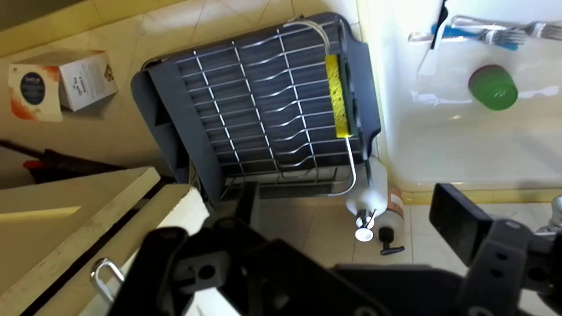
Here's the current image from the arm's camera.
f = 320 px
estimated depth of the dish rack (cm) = 64
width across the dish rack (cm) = 41
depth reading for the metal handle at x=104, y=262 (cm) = 24
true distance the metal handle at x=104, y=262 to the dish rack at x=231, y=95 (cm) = 44
